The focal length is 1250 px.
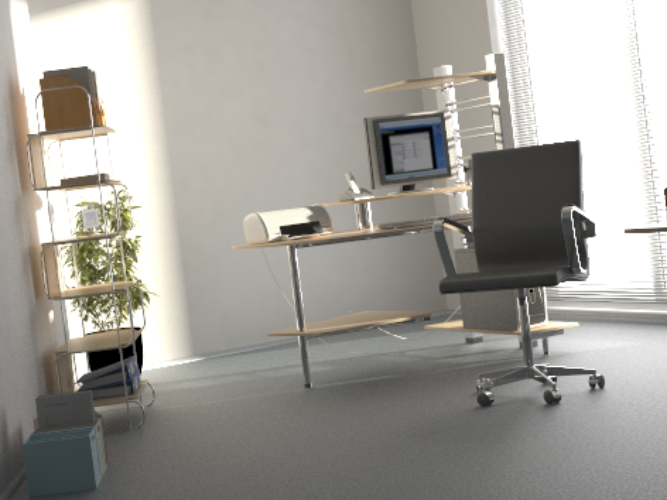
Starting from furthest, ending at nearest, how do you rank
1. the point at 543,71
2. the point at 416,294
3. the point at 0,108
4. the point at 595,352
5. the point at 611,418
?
the point at 416,294 > the point at 543,71 > the point at 595,352 > the point at 0,108 > the point at 611,418

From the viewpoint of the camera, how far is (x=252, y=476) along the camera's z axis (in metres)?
4.40

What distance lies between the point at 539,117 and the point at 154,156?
242cm

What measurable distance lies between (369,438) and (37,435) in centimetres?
126

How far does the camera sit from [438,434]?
15.7 ft

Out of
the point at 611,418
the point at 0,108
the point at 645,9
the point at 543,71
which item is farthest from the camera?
the point at 543,71

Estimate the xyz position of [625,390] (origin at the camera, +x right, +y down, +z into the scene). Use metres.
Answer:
(1.19, 0.57, 5.26)

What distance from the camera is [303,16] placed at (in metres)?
8.24

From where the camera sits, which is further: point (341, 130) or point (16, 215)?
point (341, 130)

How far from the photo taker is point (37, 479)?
4.46 metres

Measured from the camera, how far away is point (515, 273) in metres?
5.10

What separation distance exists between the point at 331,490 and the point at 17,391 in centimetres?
156

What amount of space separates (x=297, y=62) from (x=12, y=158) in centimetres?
310

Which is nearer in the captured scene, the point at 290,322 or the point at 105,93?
the point at 105,93

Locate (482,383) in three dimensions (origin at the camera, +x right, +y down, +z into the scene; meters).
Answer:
(0.65, 0.58, 5.57)

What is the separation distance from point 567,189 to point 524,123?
2.64 m

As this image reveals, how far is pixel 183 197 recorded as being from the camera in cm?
777

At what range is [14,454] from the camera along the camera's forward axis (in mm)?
4769

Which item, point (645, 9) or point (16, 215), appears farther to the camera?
point (645, 9)

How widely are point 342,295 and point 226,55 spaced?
5.77 feet

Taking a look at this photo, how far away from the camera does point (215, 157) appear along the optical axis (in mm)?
7888

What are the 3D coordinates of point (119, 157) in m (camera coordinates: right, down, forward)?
(-1.31, -0.56, 7.56)

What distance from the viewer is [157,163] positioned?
7686 mm
